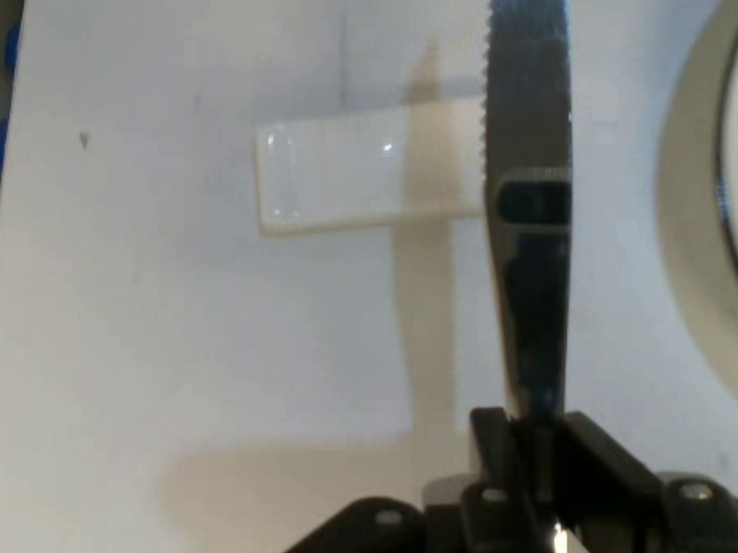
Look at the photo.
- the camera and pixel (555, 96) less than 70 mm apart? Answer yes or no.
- no
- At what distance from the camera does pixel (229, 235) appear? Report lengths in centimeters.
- Estimated at 30.1 cm.
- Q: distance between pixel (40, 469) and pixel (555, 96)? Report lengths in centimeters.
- Around 21.6 cm, point to point.
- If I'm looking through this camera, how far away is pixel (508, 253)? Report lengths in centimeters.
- Maybe 17.0 cm.
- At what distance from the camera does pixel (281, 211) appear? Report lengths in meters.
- I'd estimate 0.294 m.
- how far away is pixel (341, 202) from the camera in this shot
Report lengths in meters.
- The camera is 0.291 m from pixel (341, 202).
